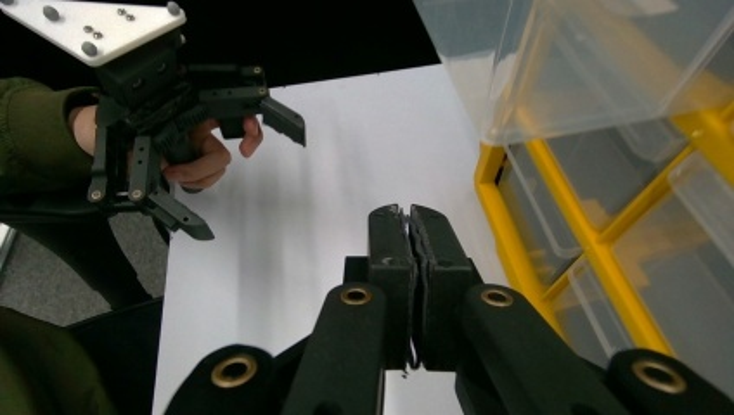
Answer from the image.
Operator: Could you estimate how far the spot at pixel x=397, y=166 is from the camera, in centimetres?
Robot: 41.1 centimetres
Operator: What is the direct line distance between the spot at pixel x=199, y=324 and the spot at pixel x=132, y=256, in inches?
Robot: 34.8 inches
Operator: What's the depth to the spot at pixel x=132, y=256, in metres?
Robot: 1.038 metres
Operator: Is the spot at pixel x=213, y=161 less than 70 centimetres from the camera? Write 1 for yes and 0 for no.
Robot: 1
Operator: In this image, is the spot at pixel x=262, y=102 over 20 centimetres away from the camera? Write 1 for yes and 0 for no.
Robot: 1
